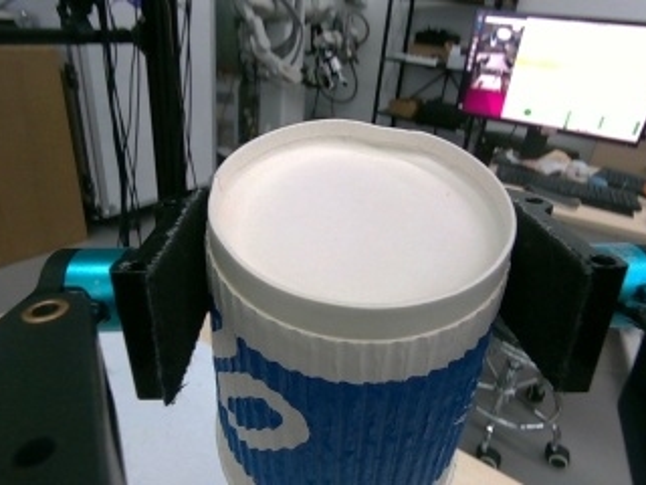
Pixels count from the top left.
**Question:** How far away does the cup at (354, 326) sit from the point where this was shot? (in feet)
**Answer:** ~0.2 feet

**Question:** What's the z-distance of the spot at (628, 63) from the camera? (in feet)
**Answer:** ~4.5 feet

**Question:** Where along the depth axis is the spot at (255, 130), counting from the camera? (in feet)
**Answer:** ~11.1 feet

